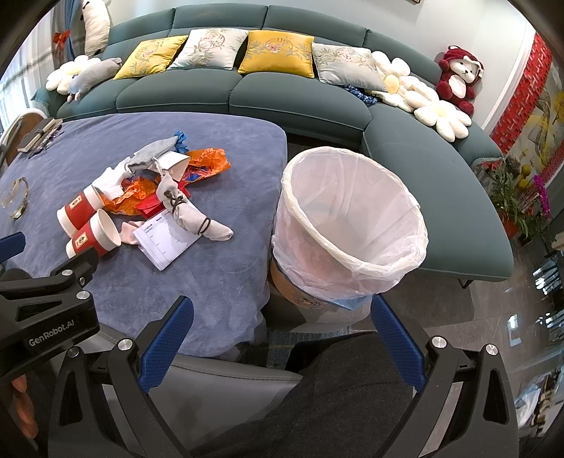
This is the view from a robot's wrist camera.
> Tell me the distance from the viewpoint to the surface at (352, 320). Round it. Don't use digits.
Forty-eight centimetres
> Identify the one closer to the camera: the surface at (198, 117) or the surface at (301, 239).
The surface at (301, 239)
> So how far away from us is the surface at (383, 105) in this picture? Round it. Don't use digits.
One hundred two centimetres
> Estimate the camera's range to the surface at (166, 322). Round it. Don't use digits.
Eight centimetres
> Does the surface at (171, 407) fall at a range of less than 32 centimetres from the camera?
Yep
